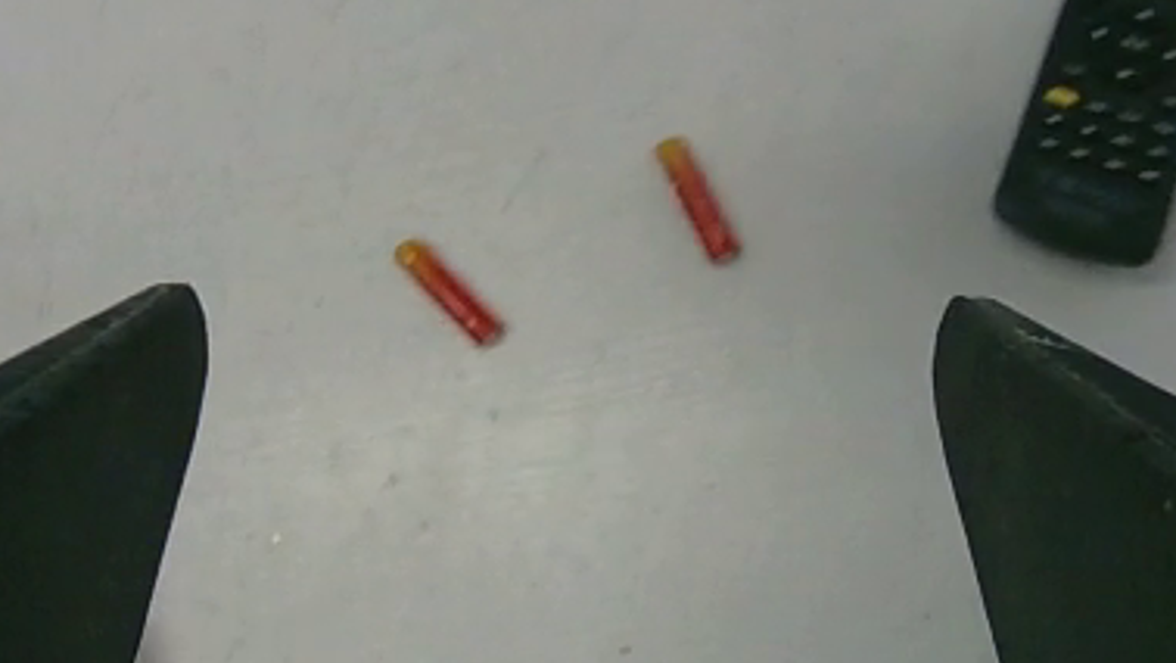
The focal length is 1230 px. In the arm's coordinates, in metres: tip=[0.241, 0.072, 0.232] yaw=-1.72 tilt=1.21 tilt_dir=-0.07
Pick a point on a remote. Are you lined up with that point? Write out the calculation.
Remote: at (1109, 122)
Where the gripper would land if lowered straight down: (726, 482)
Gap right in the image ≈ 0.117 m
Gap up in the image ≈ 0.097 m
Image right, in the arm's axes = (cos(yaw), sin(yaw)) = (cos(-1.72), sin(-1.72)) = (-0.149, -0.989)
Image up, in the arm's axes = (-sin(yaw), cos(yaw)) = (0.989, -0.149)
Move = gap right · image right + gap up · image up = 0.117 · (-0.149, -0.989) + 0.097 · (0.989, -0.149) = (0.079, -0.130) m
Target = tip + move = (0.241, 0.072) + (0.079, -0.130) = (0.320, -0.058) m
Distance to move = √(0.079² + (-0.130)²) = 0.152 m
Lined up (within 0.02 m)? 0.152 ≥ 0.02, so no
